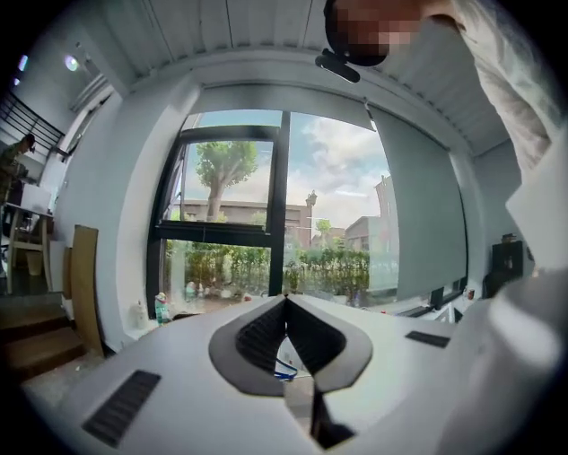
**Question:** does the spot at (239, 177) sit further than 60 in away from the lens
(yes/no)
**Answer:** No

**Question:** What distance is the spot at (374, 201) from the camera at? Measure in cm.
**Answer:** 86.7 cm

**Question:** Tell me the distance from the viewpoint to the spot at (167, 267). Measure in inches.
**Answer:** 34.0 in

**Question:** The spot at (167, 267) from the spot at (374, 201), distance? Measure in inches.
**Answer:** 66.0 in

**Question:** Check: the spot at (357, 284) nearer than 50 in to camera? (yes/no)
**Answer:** Yes

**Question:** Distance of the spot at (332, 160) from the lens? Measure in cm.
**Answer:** 89.1 cm

